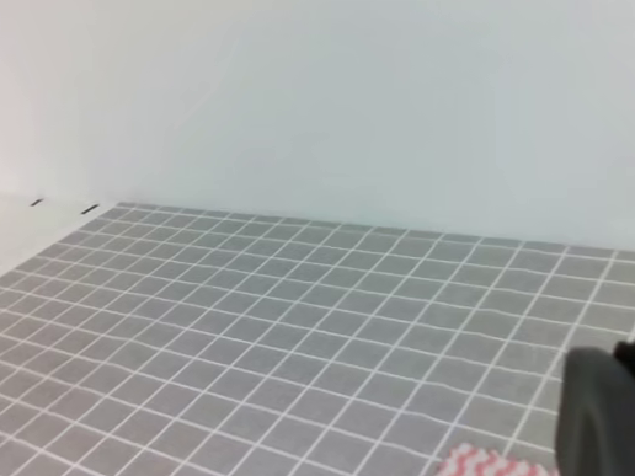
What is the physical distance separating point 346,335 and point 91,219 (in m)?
0.575

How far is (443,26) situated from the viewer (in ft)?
2.472

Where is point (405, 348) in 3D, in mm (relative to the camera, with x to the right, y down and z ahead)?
(83, 104, 703)

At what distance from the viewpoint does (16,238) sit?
3.780ft

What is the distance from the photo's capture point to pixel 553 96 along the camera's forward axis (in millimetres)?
735

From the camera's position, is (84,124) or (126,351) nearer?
(126,351)

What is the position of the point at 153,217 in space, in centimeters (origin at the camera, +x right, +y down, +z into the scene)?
(-24.5, -3.1, 111.9)

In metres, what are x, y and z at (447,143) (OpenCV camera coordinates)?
(0.143, -0.104, 0.824)

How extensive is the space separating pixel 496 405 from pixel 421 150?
33.5cm

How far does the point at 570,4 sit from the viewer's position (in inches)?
26.82

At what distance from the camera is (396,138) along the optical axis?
85.5 centimetres

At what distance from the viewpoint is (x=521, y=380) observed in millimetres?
632

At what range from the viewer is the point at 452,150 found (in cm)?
82.7

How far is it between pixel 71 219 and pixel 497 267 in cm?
69.0

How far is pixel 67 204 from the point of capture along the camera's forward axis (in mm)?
1243

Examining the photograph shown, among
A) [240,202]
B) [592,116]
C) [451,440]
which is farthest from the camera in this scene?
[240,202]

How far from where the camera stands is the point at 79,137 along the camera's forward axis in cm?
115.2

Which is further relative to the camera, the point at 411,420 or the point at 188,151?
the point at 188,151

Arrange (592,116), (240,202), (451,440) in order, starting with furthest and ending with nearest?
(240,202)
(592,116)
(451,440)

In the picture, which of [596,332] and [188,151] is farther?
[188,151]

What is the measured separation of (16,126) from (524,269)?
2.798 ft

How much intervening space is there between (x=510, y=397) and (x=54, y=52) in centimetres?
80.7

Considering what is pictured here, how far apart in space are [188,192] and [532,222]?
1.646 ft
